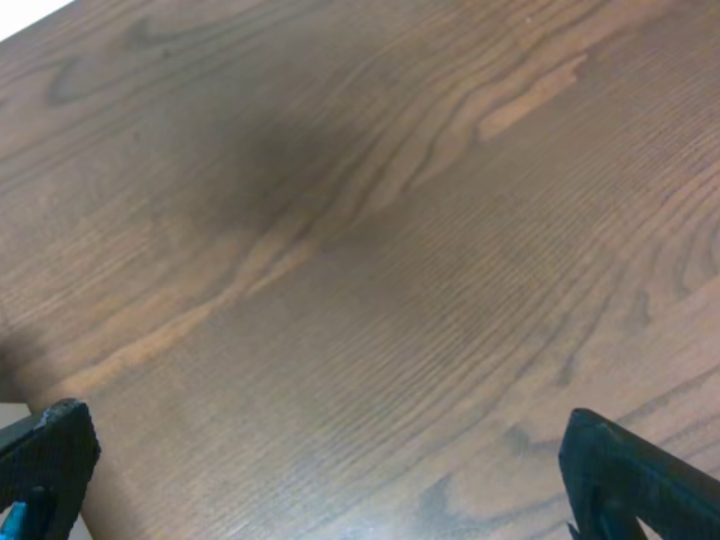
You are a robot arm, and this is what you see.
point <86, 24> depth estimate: 43.8 cm
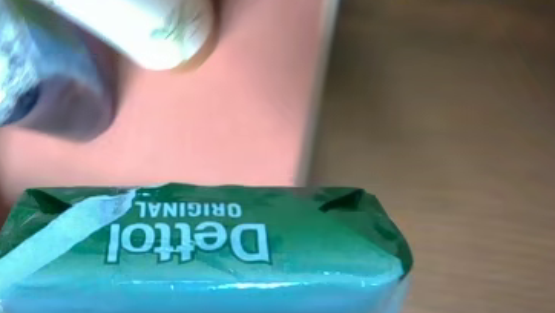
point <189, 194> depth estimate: 7.1 cm
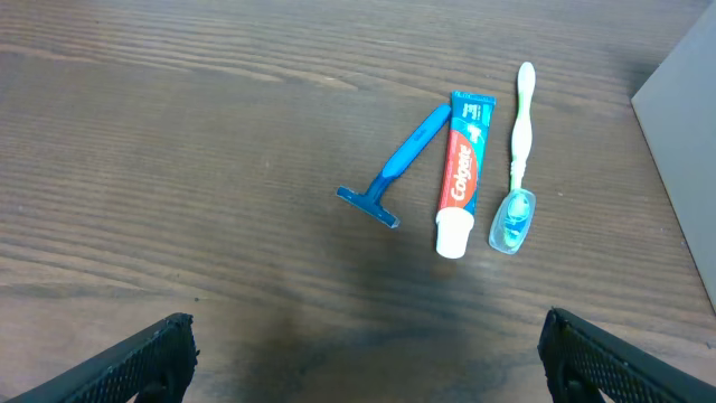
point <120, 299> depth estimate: 19.6 cm
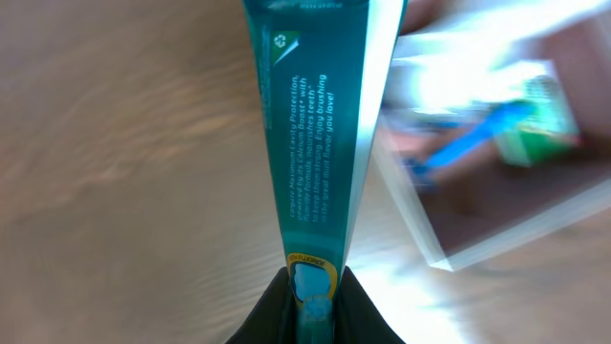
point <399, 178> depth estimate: 31.4 cm
